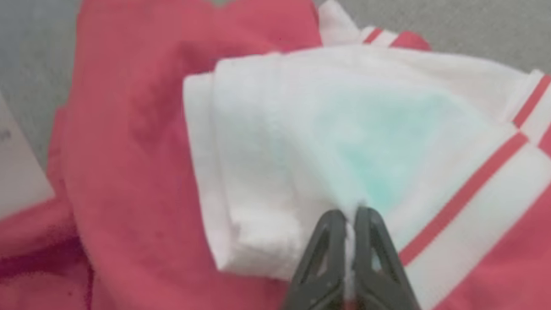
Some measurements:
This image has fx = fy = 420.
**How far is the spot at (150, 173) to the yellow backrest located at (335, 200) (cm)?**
Yellow backrest not visible.

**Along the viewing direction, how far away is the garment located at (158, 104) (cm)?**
13

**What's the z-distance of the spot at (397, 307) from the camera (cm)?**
7

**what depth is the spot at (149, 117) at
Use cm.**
12

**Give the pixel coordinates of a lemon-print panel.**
Not in frame.

